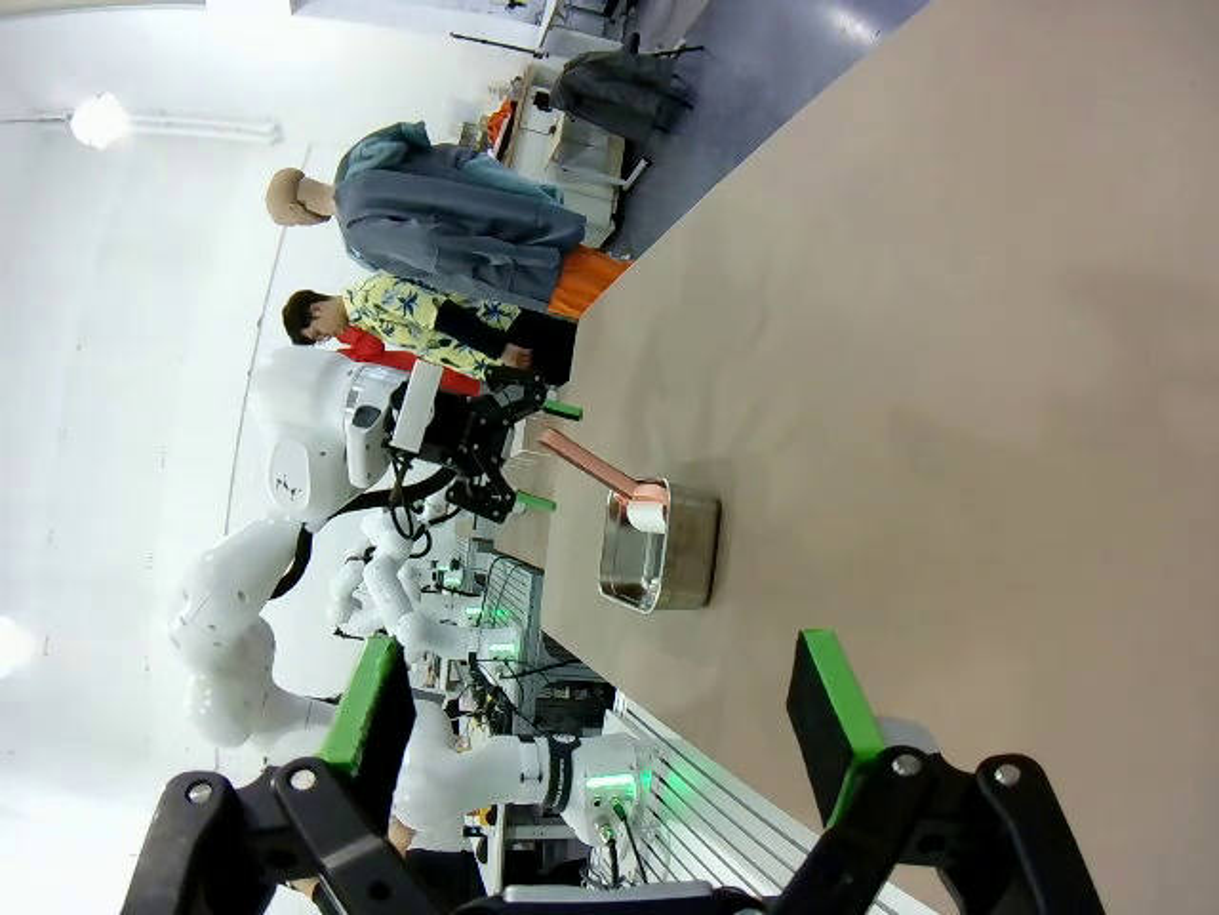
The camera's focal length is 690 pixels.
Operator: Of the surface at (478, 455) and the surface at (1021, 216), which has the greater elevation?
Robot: It's the surface at (478, 455).
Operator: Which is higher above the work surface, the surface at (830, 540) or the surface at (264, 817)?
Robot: The surface at (264, 817) is higher.
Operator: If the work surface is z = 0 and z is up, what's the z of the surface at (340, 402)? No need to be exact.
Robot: Its height is 14 inches.
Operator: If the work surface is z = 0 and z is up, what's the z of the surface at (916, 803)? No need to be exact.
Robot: Its height is 8 inches.
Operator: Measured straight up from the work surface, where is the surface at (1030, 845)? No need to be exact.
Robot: It's 8 inches up.
